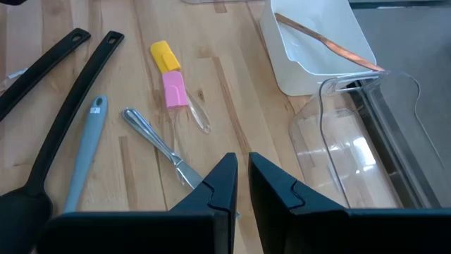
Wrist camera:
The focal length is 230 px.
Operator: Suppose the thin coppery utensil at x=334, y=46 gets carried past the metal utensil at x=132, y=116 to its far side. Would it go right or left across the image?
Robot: left
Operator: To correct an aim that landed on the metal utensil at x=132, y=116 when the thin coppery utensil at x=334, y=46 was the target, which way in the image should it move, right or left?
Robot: right
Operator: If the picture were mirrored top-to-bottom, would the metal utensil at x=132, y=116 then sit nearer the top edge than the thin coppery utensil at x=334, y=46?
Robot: yes
